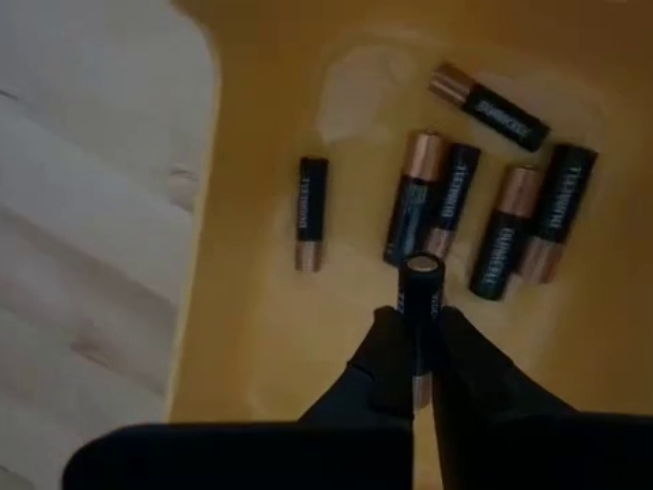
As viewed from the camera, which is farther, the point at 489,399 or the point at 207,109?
the point at 207,109

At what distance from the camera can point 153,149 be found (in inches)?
7.20

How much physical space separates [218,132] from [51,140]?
0.355 feet

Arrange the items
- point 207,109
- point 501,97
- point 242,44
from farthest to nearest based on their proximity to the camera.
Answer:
point 207,109
point 501,97
point 242,44

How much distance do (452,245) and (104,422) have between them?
19.5 cm

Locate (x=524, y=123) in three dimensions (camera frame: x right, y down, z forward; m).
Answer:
(0.066, -0.040, 0.141)

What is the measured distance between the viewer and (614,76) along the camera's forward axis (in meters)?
0.13

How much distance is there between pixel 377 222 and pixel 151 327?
0.379ft

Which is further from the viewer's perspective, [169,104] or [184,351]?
[169,104]

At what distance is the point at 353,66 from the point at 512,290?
0.336ft

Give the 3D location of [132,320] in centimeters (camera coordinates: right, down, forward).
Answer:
(-8.7, 3.4, 21.0)

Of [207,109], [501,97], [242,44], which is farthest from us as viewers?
[207,109]

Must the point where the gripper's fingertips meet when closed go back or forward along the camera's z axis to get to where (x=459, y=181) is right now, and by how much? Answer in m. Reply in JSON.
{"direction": "forward", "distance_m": 0.042}

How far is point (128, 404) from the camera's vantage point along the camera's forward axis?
0.741ft

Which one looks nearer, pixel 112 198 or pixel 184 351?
pixel 184 351

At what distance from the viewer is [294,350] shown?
0.20 metres

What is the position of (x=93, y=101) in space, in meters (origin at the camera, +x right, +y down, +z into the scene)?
(-0.091, -0.056, 0.183)

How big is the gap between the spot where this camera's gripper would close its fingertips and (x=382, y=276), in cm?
6.9

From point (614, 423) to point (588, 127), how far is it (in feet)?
0.46

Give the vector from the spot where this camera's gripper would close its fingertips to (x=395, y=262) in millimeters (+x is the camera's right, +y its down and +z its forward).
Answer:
(5, -13, 58)

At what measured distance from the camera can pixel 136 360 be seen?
0.22 meters

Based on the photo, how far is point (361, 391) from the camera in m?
0.07

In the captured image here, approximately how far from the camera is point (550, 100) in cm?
14.3

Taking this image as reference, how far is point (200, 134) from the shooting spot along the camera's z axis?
0.579 ft

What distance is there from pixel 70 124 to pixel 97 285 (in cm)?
7.0

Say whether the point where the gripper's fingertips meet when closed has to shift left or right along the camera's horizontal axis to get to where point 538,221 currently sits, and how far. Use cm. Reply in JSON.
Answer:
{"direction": "right", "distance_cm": 5.2}

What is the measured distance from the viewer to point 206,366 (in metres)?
0.17
